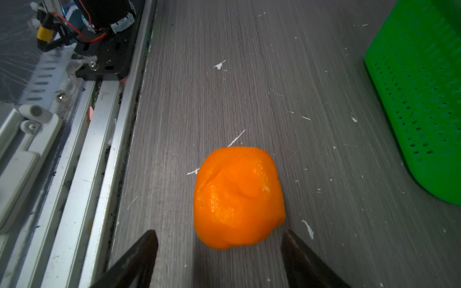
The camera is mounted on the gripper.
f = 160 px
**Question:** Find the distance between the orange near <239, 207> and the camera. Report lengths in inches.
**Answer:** 3.8 in

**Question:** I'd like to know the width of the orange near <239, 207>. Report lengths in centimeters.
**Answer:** 5.6 cm

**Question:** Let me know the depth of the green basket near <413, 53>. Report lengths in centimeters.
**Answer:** 15.0 cm

